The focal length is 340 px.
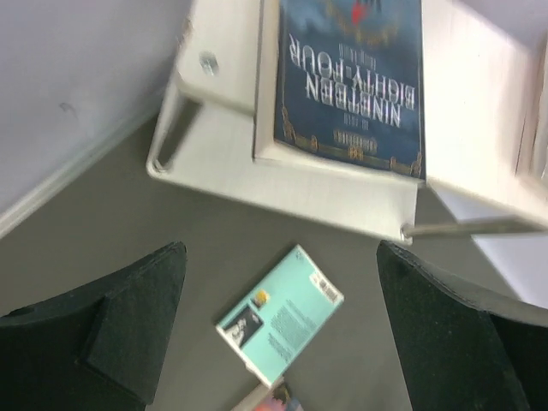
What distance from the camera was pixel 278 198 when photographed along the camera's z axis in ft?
1.78

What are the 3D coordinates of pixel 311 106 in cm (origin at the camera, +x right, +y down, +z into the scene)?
(2.2, -6.6, 22.1)

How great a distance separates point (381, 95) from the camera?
10.00 inches

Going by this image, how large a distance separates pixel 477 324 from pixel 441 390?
0.03m

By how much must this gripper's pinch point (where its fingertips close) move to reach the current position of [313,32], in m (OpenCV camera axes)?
(0.024, -0.139, 0.082)

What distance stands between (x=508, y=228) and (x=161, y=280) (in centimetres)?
48.8

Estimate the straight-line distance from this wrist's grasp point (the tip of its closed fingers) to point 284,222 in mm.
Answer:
459

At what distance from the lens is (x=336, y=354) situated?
0.62 m

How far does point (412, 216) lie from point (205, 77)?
1.814ft

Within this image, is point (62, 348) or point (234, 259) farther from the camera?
point (234, 259)

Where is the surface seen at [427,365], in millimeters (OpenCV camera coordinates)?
(44, 47, 98)

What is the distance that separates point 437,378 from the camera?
3.63 inches

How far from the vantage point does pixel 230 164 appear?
51.3cm

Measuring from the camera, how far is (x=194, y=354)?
0.52m

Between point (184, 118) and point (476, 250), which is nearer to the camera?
point (184, 118)

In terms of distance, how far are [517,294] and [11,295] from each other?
3.549 feet

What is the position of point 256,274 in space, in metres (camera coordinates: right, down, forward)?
(-0.038, 0.117, 0.574)

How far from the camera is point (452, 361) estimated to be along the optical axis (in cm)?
8.3

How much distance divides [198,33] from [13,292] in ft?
1.42

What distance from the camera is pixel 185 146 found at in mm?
485

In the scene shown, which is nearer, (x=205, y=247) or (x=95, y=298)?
(x=95, y=298)

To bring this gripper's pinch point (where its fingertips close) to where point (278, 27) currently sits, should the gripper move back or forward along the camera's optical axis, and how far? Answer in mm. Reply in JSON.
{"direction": "forward", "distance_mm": 69}

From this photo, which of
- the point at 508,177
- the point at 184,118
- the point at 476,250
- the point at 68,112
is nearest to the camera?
the point at 184,118

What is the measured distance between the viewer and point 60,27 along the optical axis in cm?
26.9

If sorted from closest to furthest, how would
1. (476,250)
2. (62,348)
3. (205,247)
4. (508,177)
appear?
(62,348), (508,177), (205,247), (476,250)

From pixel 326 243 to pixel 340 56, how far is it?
440mm

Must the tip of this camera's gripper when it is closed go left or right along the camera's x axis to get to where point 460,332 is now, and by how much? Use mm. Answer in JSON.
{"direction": "right", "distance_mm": 43}
